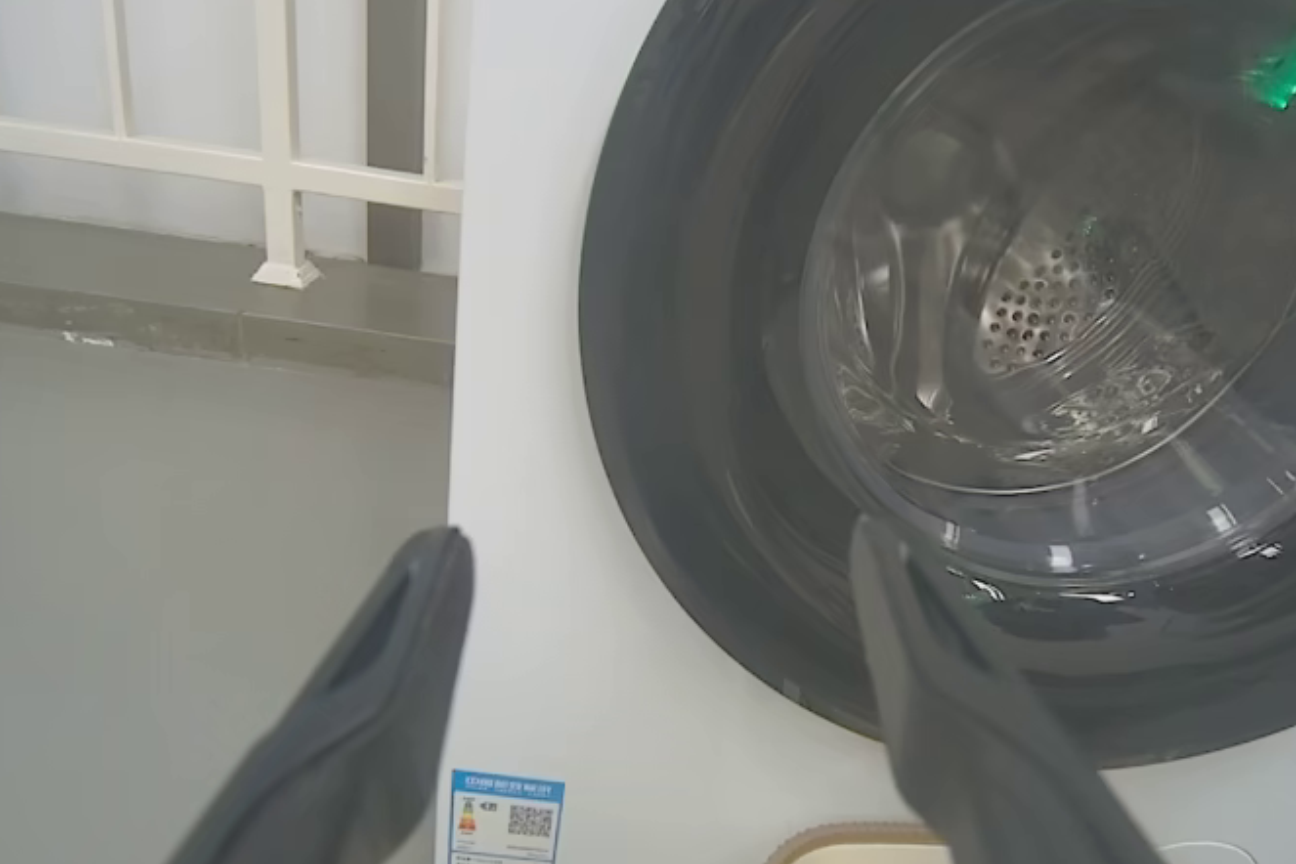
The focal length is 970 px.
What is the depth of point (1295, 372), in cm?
47.3
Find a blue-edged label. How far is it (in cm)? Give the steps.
Position in the image: (503, 810)
Edge pixels: (447, 829), (556, 841)
Size in pixels = √((556 - 447)² + (841 - 829)²) = 110 px
Actual size ≈ 6.3 cm
Depth = focal length · actual size / size in pixels = 970 · 6.3 / 110 = 55.6 cm
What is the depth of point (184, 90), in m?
1.114
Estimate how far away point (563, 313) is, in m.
0.414
